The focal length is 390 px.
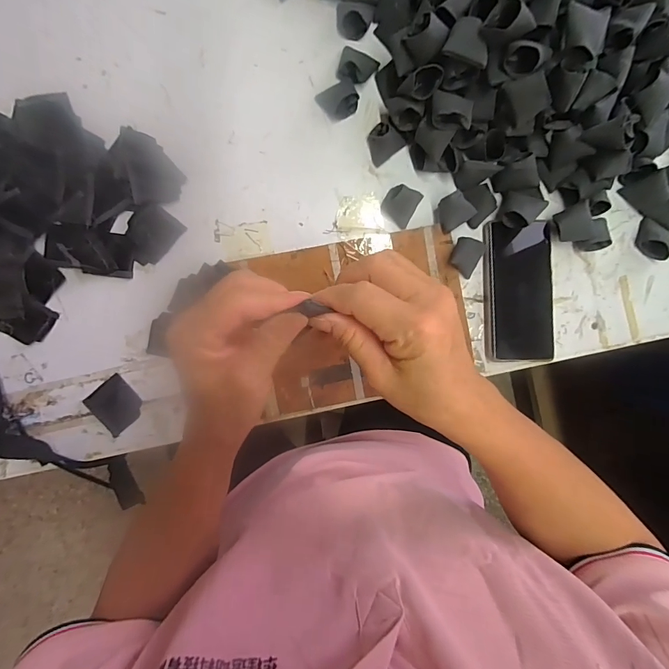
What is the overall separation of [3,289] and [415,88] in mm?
490

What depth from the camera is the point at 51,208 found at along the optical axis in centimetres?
43.0

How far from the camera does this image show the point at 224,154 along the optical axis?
447 millimetres

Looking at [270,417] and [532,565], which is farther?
[270,417]

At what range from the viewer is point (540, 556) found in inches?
10.75

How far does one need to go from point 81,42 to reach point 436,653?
25.73 inches

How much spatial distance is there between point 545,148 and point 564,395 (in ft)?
2.39

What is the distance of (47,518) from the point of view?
48.34 inches

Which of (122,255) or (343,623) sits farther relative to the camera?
(122,255)

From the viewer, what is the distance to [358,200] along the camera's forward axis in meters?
0.45

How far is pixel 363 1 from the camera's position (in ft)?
1.48

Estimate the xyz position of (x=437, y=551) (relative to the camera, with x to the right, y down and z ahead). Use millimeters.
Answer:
(73, 153, 277)

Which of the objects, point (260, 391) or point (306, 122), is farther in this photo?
point (306, 122)

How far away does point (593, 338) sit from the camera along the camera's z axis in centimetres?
46.1

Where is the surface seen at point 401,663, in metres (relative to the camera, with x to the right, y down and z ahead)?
(0.036, 0.175, 0.209)

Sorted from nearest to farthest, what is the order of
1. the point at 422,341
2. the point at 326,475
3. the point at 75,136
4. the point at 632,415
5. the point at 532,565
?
the point at 422,341 < the point at 532,565 < the point at 326,475 < the point at 75,136 < the point at 632,415

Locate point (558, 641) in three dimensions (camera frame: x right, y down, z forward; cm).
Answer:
(12.1, 16.6, 21.1)

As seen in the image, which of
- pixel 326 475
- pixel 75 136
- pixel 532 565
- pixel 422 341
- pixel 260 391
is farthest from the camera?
pixel 75 136

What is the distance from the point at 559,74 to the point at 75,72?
0.52 metres

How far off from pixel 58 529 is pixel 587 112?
1652mm

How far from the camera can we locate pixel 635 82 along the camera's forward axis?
1.360 ft

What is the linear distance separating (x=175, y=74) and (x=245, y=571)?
512mm

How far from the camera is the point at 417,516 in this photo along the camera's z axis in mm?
311
